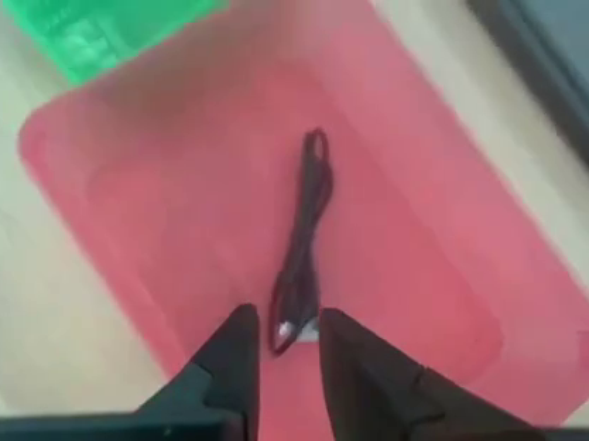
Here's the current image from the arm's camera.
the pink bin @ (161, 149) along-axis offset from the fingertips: 17.9 centimeters
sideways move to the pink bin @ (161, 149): left by 6.4 centimeters
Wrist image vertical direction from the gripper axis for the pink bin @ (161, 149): up
